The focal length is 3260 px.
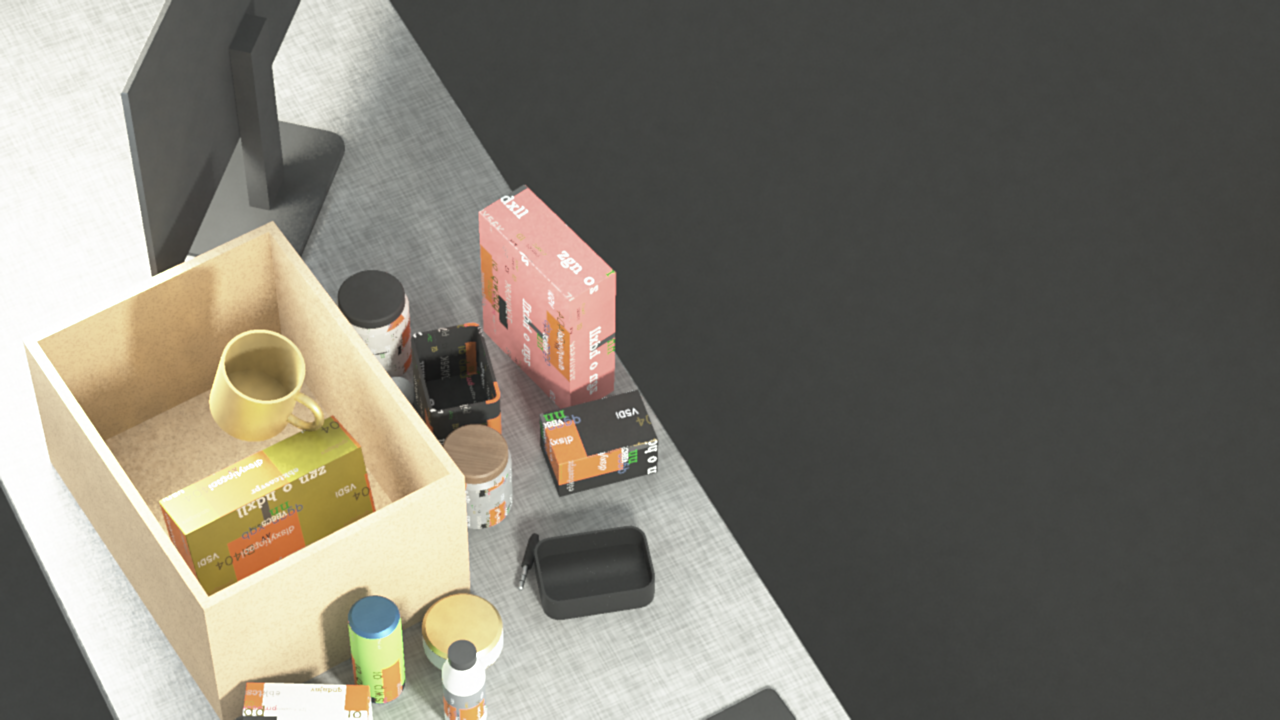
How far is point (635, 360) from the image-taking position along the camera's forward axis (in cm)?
484.1

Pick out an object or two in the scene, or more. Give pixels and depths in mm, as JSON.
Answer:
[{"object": "jar", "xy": [482, 473], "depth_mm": 3475}, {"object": "box", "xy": [598, 443], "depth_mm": 3546}]

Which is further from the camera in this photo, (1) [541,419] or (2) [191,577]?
(1) [541,419]

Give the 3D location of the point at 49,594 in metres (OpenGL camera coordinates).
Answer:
(-0.828, -0.329, -4.577)

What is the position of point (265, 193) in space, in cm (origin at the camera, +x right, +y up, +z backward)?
(-43.4, 19.3, -378.3)

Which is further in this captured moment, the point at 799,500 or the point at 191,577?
the point at 799,500

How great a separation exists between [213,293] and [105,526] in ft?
0.911

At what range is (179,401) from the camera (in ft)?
11.942

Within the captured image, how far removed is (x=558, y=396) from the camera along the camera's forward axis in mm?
3636

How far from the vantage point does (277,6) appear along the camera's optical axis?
3.754 m

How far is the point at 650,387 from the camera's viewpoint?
4811 millimetres

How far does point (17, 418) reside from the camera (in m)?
3.633

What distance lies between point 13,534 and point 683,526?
1.433 m

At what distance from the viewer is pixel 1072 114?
5.147 metres

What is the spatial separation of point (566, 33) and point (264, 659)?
2078 millimetres

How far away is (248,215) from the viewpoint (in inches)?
149.69

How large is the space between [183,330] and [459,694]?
1.749 feet
